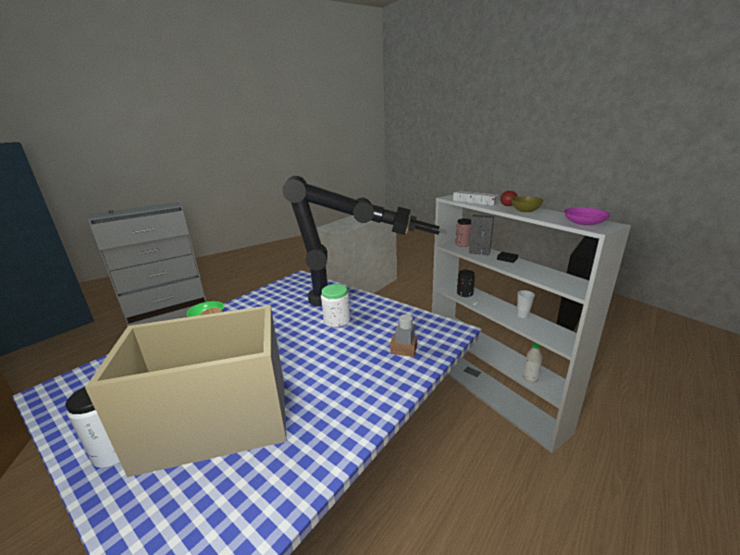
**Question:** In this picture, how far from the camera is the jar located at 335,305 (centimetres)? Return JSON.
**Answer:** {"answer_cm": 110.8}

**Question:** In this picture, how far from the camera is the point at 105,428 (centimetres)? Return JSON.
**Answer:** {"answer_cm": 63.2}

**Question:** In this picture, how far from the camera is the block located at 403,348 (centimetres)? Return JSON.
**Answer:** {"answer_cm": 98.6}

